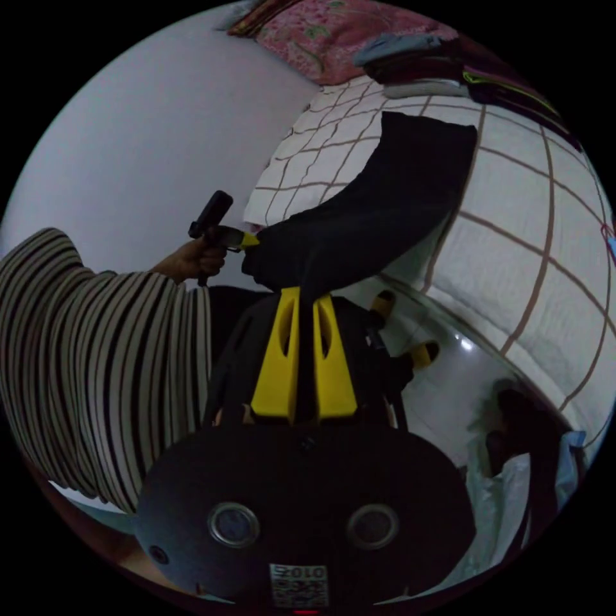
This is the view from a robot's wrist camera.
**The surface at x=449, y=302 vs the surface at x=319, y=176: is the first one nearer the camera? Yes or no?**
Yes.

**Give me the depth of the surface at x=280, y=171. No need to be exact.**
Approximately 76 cm.

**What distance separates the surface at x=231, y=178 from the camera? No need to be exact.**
Approximately 79 cm.

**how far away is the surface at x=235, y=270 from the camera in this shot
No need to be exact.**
Approximately 111 cm.

